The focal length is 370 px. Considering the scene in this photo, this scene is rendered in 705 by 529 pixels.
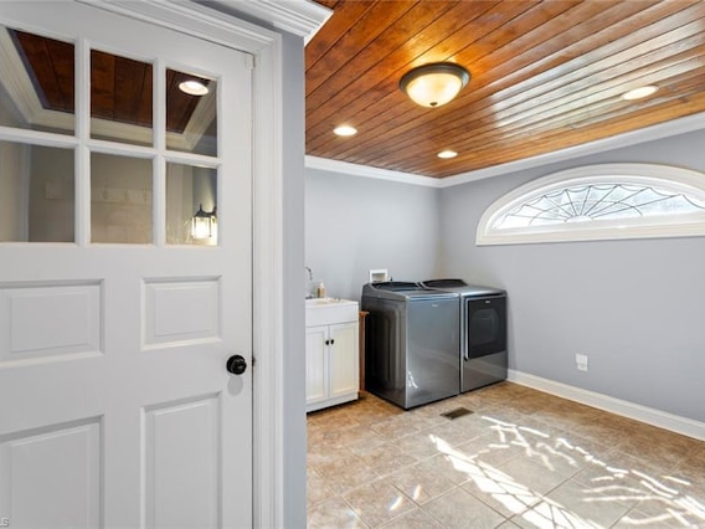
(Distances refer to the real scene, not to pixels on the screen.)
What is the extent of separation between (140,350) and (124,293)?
0.20 metres

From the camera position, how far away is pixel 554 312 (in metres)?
3.55

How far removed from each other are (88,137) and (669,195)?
3716 millimetres

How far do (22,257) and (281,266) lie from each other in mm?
760

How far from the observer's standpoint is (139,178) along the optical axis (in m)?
1.26

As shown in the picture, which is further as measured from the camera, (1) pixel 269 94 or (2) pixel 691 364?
(2) pixel 691 364

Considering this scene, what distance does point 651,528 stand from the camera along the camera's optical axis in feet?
5.95

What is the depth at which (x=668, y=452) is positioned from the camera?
2.50 meters

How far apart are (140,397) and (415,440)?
2.04 metres

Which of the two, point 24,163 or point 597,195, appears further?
point 597,195

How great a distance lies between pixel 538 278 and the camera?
3.68 metres

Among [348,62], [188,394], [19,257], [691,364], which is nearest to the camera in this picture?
[19,257]

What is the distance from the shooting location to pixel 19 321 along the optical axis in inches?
42.0

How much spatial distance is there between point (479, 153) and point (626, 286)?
1682mm

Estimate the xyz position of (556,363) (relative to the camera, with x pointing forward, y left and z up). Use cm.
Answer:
(353, -195, -94)

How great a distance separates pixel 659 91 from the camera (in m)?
2.21

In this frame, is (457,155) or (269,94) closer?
(269,94)

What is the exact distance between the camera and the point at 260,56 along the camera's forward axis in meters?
1.41

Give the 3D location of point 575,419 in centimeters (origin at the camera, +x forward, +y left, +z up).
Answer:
(302, -182, -126)

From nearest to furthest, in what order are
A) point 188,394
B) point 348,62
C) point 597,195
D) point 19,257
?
1. point 19,257
2. point 188,394
3. point 348,62
4. point 597,195

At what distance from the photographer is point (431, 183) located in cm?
458

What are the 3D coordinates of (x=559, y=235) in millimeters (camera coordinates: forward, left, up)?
(3500, -1954, 276)

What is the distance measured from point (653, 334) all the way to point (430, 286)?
75.8 inches
